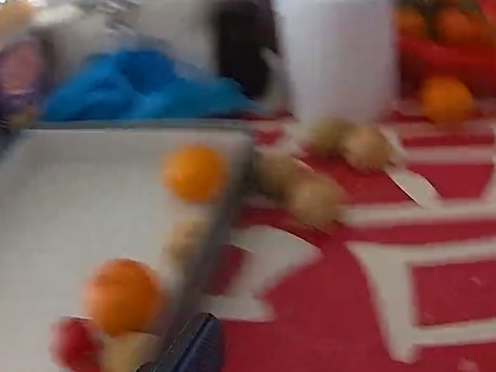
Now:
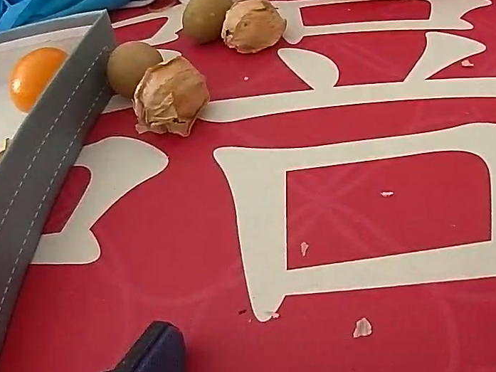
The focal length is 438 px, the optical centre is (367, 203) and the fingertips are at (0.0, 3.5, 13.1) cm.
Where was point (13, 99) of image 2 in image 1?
[164, 182]
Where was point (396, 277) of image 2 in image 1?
[488, 336]
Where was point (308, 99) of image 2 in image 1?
[413, 210]
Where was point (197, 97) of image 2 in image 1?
[337, 204]
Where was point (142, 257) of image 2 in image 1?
[309, 319]
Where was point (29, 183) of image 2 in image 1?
[209, 256]
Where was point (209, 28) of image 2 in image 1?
[332, 147]
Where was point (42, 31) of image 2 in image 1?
[188, 129]
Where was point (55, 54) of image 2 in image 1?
[209, 153]
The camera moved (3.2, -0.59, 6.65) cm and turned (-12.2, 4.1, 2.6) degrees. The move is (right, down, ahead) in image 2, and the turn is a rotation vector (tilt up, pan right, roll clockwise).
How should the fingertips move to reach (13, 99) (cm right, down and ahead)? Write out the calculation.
Same point in image 1: (164, 182)
Lens distortion: too large to triangulate
Depth by eye ≈ 14.9 cm
Right of the camera ≈ -16.4 cm
Down from the camera ≈ -4.8 cm
From the fingertips = (right, down, depth) - fingertips = (-16.4, -4.8, 14.9) - (0.0, 3.5, 13.1) = (-16.4, -8.3, 1.8) cm
Between the fingers? no
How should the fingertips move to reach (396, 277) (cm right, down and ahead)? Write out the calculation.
Same point in image 1: (488, 336)
Lens distortion: too large to triangulate
Depth by eye ≈ 12.6 cm
Right of the camera = (x - centre x) * depth / focal length = (396 - 367) * 12.6 / 438 = 0.8 cm
Down from the camera = (y - centre y) * depth / focal length = (277 - 203) * 12.6 / 438 = 2.1 cm
From the fingertips = (right, down, depth) - fingertips = (0.8, 2.1, 12.6) - (0.0, 3.5, 13.1) = (0.8, -1.4, -0.5) cm
Between the fingers? maybe
